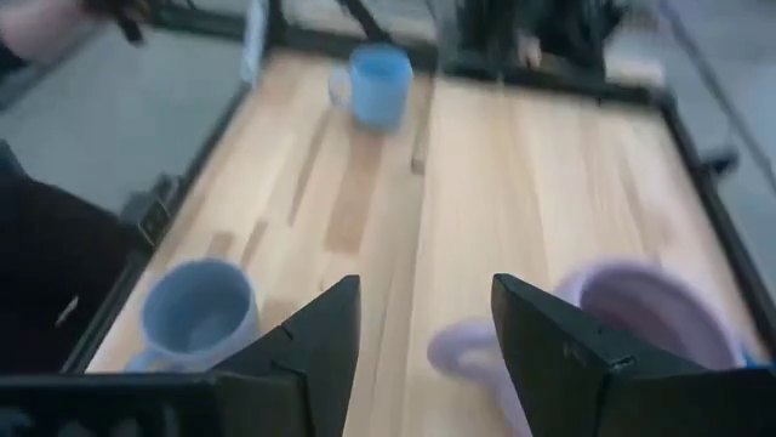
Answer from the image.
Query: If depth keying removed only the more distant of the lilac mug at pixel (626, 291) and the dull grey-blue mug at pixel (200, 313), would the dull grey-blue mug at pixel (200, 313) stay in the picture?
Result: no
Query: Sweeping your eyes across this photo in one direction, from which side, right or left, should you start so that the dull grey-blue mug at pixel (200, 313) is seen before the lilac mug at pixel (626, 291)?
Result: left
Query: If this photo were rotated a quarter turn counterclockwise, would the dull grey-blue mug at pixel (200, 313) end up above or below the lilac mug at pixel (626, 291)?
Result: below
